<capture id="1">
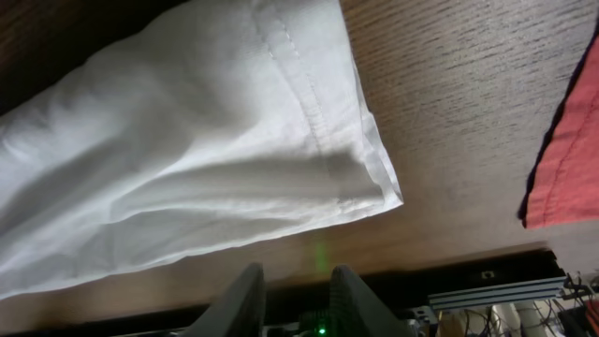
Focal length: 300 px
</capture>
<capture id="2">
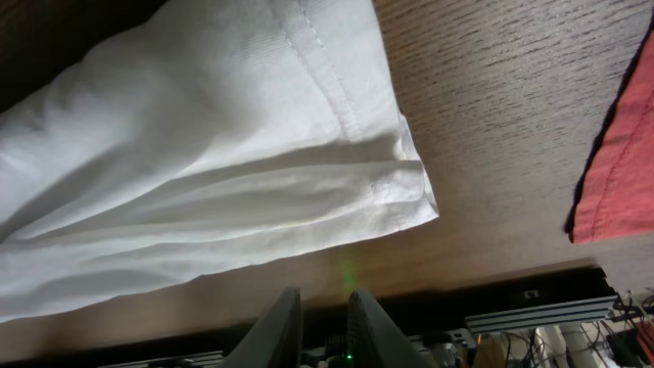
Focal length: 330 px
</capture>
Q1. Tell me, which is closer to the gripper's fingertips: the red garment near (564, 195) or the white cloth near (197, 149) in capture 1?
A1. the white cloth

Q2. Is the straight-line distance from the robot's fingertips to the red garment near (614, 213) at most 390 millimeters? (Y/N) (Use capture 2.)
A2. Y

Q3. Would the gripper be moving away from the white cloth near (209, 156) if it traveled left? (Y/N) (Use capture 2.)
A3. N

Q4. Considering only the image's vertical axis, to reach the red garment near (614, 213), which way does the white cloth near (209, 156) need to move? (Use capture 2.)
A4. down

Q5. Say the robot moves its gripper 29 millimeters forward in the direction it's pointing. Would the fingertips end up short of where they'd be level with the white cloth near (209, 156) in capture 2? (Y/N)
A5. Y

